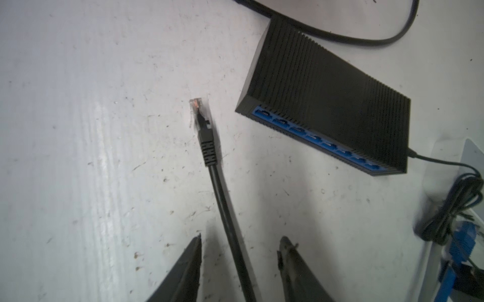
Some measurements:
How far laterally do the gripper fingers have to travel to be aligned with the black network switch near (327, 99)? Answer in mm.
65 right

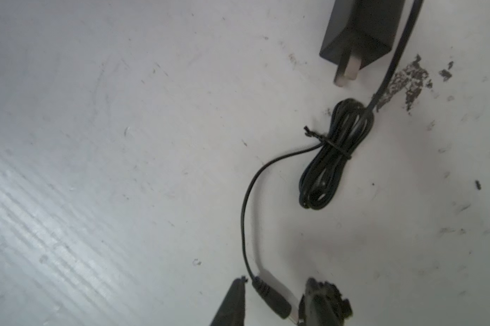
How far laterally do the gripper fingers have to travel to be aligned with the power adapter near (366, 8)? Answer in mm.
44 right

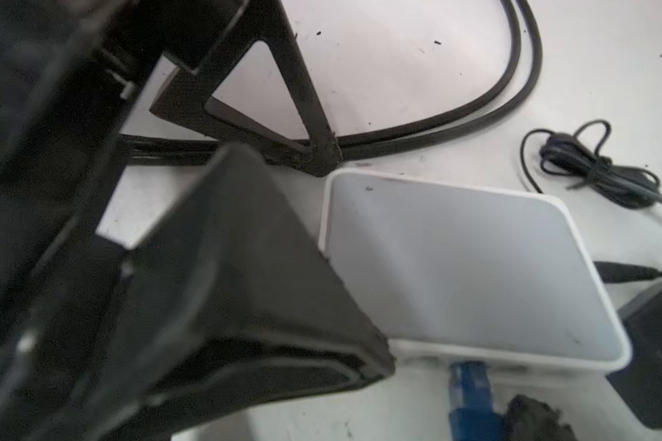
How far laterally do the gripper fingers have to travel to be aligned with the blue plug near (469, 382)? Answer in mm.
42 right

